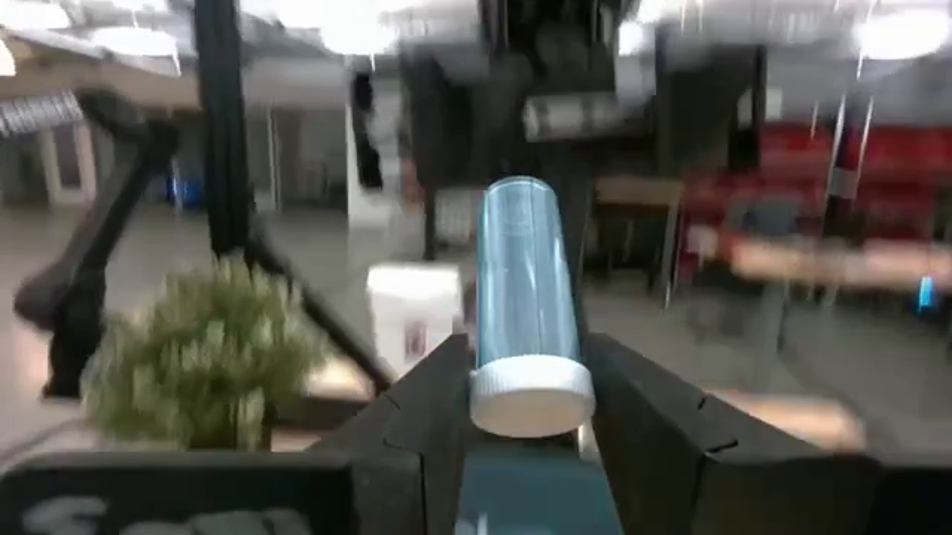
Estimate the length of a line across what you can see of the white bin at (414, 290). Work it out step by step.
Real size ~ 40.5 cm
Opposite edges: (372, 321), (460, 321)
Apparent size = 460 - 372 = 88 px
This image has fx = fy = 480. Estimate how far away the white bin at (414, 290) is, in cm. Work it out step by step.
Distance = focal length * real size / apparent size = 480 * 40.5 / 88 = 220.9 cm
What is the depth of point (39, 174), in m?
4.29
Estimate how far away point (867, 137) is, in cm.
341.7
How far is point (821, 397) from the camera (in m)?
2.46
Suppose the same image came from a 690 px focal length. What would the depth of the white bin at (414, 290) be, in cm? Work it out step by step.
Distance = focal length * real size / apparent size = 690 * 40.5 / 88 = 317.6 cm
